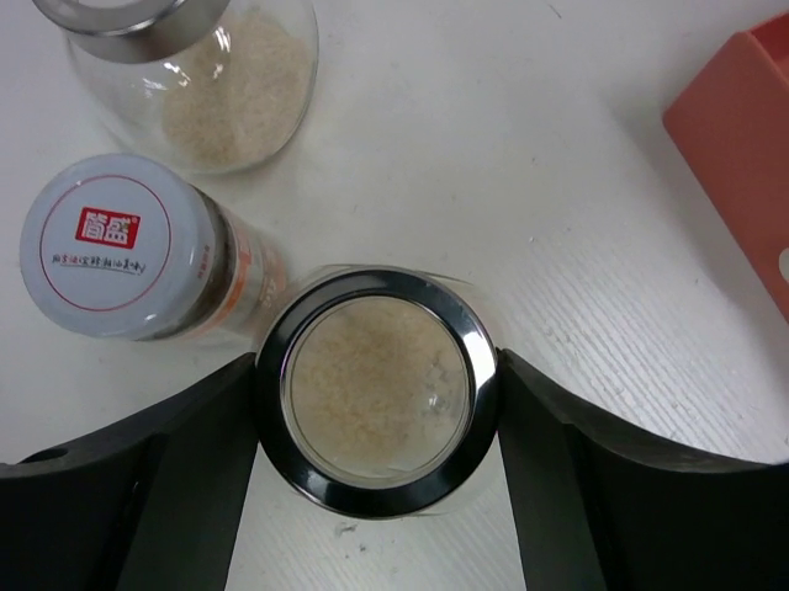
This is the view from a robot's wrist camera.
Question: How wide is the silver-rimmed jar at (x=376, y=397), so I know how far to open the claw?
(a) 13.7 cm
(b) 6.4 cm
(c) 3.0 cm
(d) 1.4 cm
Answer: b

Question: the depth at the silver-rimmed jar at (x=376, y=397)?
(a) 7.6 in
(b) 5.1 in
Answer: b

